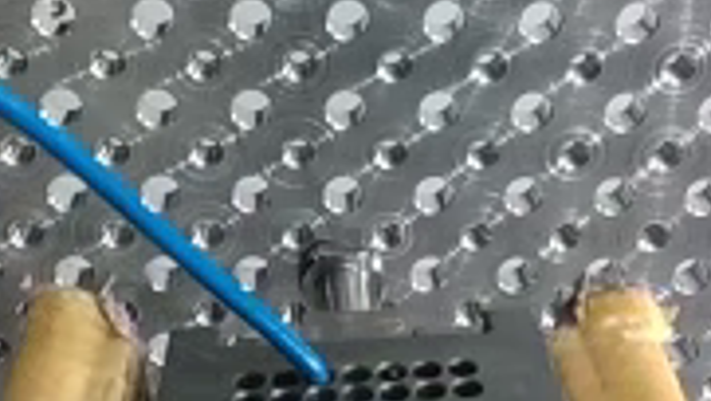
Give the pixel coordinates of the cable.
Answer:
[9, 112]

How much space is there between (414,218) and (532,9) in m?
0.062

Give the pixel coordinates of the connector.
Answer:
(418, 383)

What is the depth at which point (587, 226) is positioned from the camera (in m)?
0.314

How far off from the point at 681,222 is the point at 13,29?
0.178 metres

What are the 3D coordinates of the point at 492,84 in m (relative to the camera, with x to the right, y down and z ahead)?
(0.034, -0.029, 0.295)

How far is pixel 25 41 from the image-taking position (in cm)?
28.1

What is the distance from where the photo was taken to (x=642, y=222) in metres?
0.316

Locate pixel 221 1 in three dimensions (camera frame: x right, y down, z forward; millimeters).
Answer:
(-32, -48, 281)

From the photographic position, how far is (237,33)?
28.5 cm

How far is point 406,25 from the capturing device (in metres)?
0.287

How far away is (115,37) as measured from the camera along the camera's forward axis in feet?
0.928

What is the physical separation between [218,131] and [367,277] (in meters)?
0.055

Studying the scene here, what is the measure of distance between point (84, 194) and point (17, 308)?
0.039m

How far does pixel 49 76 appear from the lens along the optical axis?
28.6 centimetres

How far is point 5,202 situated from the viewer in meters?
0.299
